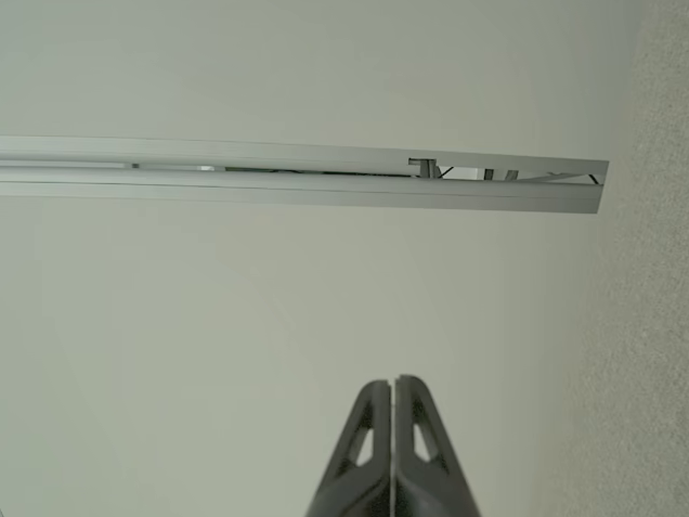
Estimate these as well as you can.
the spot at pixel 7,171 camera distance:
29.9 inches
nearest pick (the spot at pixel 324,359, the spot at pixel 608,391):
The spot at pixel 608,391
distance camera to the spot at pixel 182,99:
27.9 inches
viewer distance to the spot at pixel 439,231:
28.1 inches
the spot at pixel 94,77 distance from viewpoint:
28.1 inches
